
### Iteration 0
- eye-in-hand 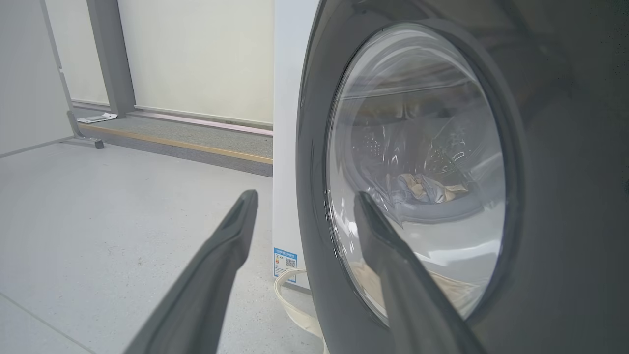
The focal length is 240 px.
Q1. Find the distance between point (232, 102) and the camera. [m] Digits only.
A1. 1.6

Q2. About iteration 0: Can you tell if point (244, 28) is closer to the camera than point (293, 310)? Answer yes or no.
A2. No.

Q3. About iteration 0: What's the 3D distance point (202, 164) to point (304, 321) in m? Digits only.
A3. 1.2


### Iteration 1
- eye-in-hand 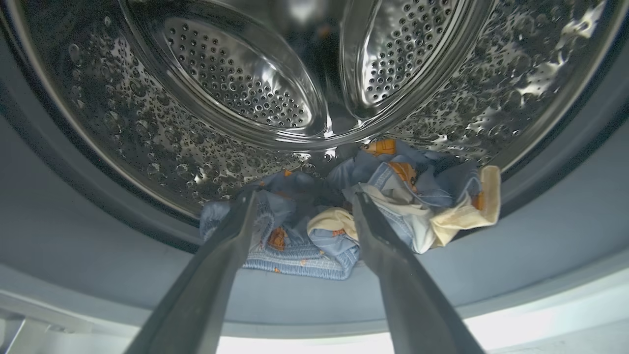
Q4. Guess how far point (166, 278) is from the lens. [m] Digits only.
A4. 0.2

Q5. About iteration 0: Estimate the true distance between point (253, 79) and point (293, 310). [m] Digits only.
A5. 1.4


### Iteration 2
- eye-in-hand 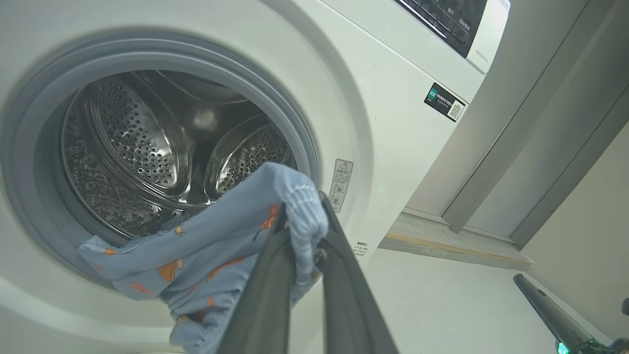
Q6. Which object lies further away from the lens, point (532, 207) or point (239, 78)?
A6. point (532, 207)

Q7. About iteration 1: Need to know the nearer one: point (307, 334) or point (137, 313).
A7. point (137, 313)

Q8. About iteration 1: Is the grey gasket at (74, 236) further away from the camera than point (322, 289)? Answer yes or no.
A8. No.

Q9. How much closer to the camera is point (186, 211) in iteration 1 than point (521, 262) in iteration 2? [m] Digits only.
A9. 1.5

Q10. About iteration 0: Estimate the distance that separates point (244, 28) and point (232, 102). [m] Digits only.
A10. 0.4

